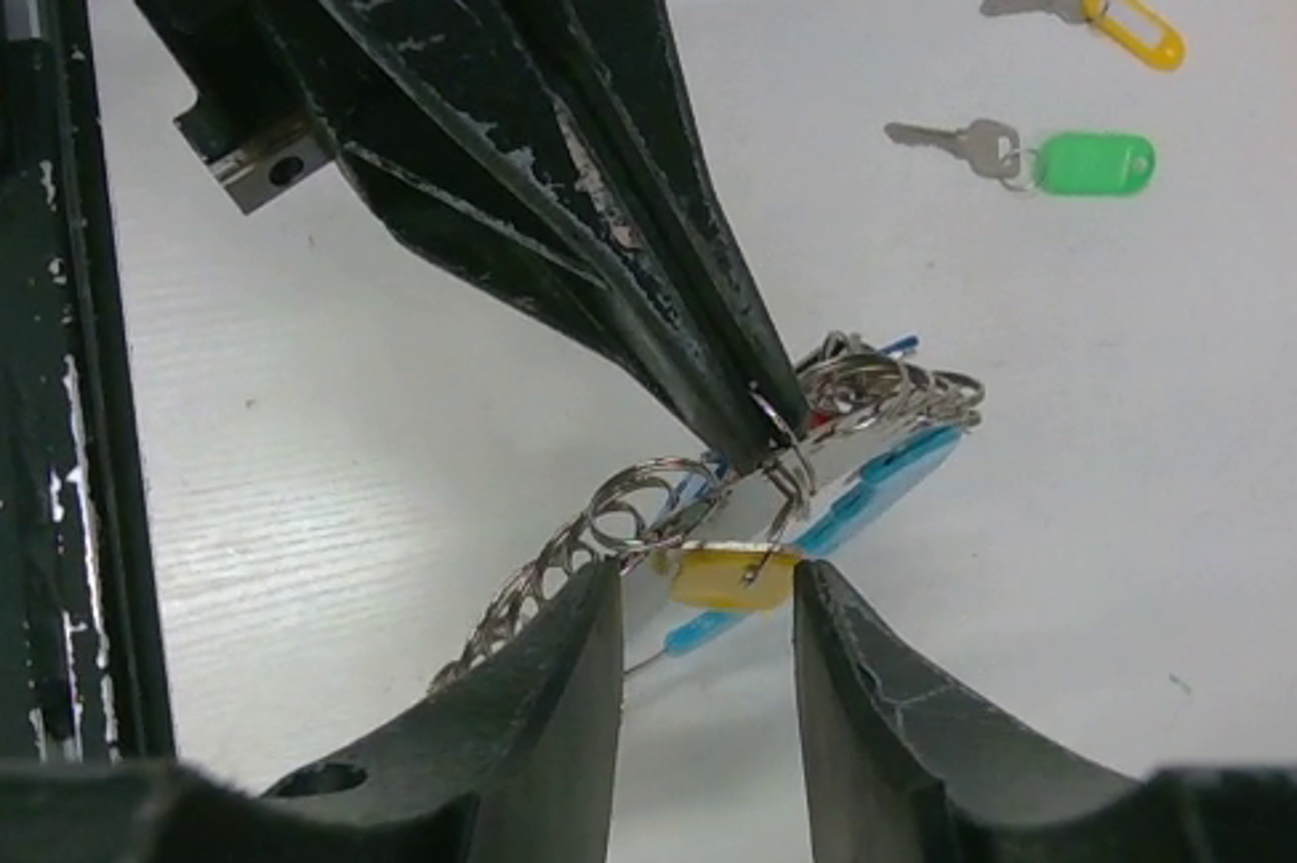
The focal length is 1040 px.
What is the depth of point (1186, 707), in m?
0.340
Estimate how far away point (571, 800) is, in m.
0.088
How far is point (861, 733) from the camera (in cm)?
8.7
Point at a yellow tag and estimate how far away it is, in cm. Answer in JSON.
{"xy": [1114, 11], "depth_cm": 42.0}
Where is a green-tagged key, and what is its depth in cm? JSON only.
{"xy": [1079, 163], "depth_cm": 38.4}
